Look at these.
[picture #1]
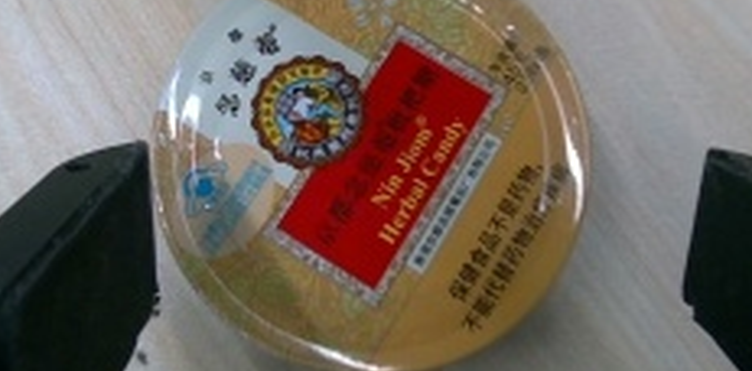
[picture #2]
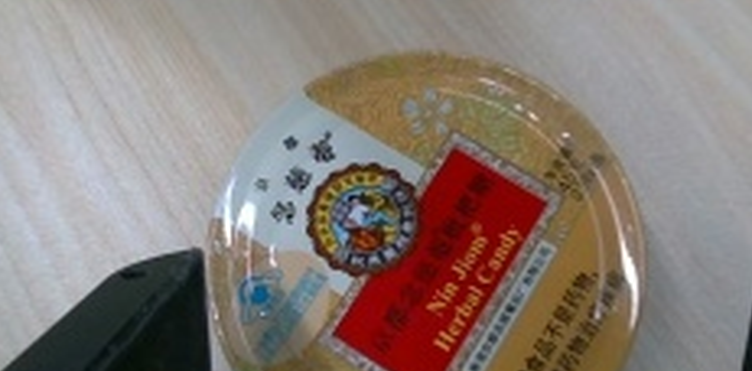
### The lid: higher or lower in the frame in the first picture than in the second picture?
higher

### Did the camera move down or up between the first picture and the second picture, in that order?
up

